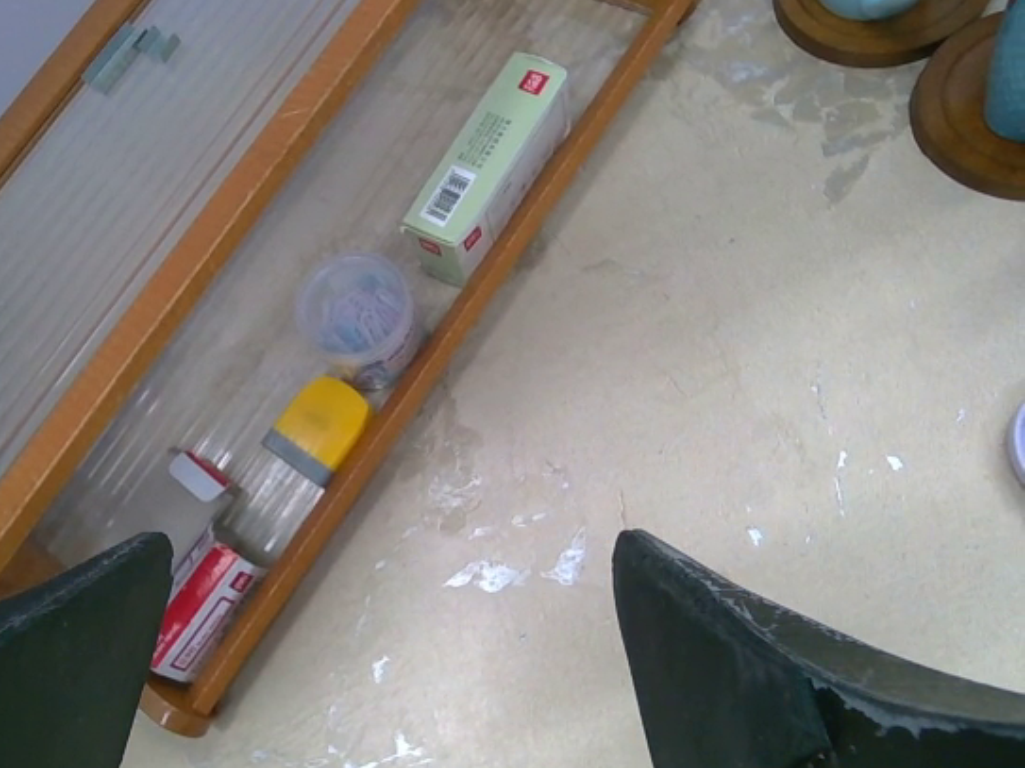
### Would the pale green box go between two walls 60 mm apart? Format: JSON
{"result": true}

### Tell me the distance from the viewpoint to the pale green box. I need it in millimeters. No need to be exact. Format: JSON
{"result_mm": 368}

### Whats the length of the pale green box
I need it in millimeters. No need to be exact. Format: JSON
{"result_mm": 124}

